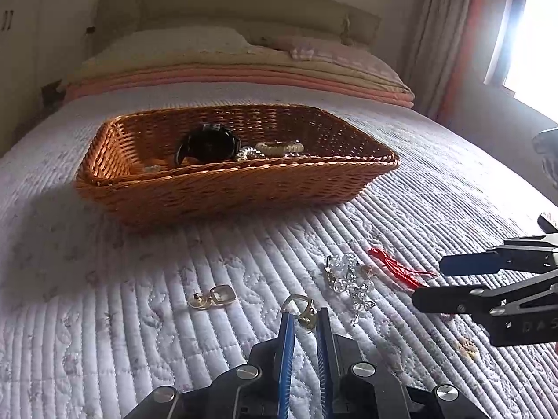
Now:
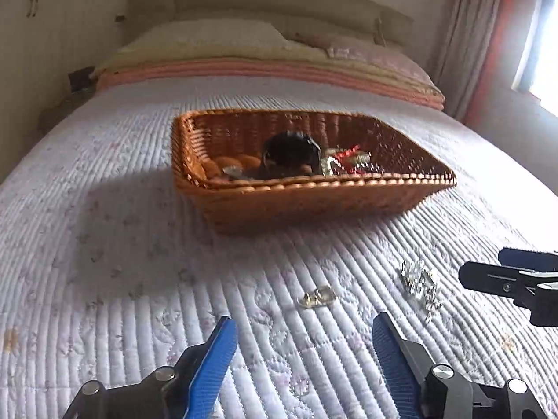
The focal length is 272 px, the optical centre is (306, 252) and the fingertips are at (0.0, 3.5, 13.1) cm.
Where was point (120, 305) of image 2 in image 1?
[36, 307]
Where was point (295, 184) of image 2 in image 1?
[185, 172]
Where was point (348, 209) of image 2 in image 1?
[270, 200]
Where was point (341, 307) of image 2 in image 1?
[240, 309]
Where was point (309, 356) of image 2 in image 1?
[194, 364]
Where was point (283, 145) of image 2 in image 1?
[200, 138]
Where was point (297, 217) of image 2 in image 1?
[209, 212]
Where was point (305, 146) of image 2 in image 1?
[224, 138]
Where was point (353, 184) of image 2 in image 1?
[257, 167]
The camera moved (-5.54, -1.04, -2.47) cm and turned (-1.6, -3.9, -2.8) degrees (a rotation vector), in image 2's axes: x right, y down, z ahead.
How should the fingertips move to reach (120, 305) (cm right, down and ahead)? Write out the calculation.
Same point in image 1: (36, 307)
Lens distortion: too large to triangulate
Depth by eye ≈ 15.2 cm
Right of the camera ≈ -12.8 cm
Down from the camera ≈ 3.7 cm
From the fingertips = (right, down, depth) - fingertips = (-12.8, 3.7, 15.2) - (0.0, 3.5, 13.1) = (-12.8, 0.2, 2.1) cm
Between the fingers? no
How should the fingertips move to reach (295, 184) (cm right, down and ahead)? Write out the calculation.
Same point in image 1: (185, 172)
Lens distortion: too large to triangulate
Depth by eye ≈ 18.1 cm
Right of the camera = (x - centre x) · depth / focal length = (295 - 306) · 18.1 / 272 = -0.7 cm
Down from the camera = (y - centre y) · depth / focal length = (184 - 252) · 18.1 / 272 = -4.5 cm
From the fingertips = (right, down, depth) - fingertips = (-0.7, -4.5, 18.1) - (0.0, 3.5, 13.1) = (-0.7, -8.0, 5.0) cm
Between the fingers? no
